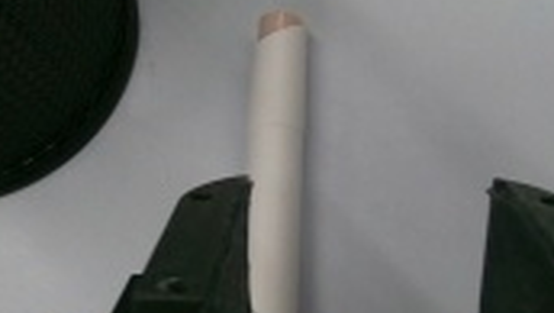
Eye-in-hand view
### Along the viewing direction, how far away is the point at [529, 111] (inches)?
6.2

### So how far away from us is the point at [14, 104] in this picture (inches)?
5.7

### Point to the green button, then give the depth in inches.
green button not found

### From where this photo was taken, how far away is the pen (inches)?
6.0

